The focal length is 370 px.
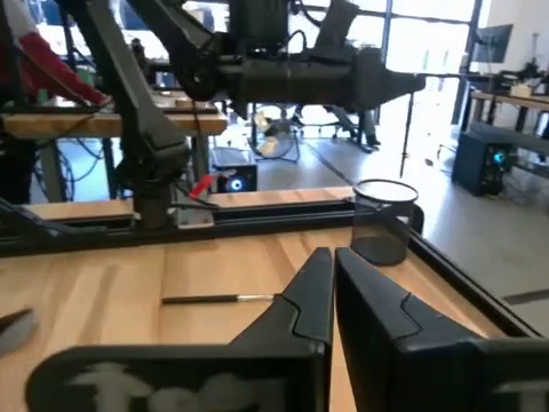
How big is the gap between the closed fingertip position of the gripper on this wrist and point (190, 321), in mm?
322

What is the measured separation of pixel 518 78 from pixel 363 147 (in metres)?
1.718

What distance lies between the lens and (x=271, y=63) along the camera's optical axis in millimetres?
391

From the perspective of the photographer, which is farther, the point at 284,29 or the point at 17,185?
the point at 17,185

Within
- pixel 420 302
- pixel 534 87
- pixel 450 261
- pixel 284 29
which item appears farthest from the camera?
pixel 534 87

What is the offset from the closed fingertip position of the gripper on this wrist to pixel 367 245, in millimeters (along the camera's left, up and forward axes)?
(-110, -37, 398)

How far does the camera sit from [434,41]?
4403 mm

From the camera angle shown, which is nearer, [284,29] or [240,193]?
[284,29]

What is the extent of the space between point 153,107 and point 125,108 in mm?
35

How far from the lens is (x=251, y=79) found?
0.391 m

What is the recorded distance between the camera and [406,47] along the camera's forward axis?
4436mm

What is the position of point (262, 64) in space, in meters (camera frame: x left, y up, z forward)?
(0.012, 0.148, 0.391)

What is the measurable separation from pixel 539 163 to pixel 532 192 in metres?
0.265

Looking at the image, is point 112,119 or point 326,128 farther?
point 326,128

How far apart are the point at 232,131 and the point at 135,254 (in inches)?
132.54

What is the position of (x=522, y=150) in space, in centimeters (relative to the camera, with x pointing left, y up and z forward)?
(-219.7, 49.2, 311.5)

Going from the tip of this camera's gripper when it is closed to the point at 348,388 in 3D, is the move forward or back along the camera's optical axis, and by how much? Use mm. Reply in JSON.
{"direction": "forward", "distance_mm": 208}

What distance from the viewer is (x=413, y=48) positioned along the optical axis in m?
4.436

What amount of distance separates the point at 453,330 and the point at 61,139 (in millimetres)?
1596

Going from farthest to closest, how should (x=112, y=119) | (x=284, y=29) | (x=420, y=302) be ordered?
(x=112, y=119), (x=284, y=29), (x=420, y=302)

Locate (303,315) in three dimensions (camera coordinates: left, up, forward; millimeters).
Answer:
(-5, -19, 67)

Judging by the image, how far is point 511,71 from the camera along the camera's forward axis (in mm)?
3421

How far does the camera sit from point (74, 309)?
41.3cm

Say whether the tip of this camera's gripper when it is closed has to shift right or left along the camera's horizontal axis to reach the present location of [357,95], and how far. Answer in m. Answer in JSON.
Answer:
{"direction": "right", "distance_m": 0.069}

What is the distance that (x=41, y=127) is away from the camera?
1.360m

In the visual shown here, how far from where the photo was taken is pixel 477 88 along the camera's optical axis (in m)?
3.483

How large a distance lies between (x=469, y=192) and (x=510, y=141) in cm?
53.2
